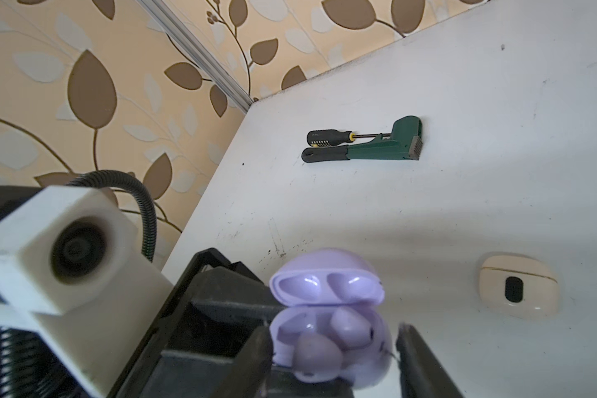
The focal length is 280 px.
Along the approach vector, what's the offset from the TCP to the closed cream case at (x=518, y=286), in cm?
10.4
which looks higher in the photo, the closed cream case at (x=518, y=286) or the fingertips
the closed cream case at (x=518, y=286)
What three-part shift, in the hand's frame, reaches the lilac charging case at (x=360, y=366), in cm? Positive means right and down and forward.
+1.1, +1.7, +0.3
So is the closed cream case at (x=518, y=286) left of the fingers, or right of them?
right
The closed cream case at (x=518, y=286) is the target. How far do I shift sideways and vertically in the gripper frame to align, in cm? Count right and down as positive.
+14.9, +7.9
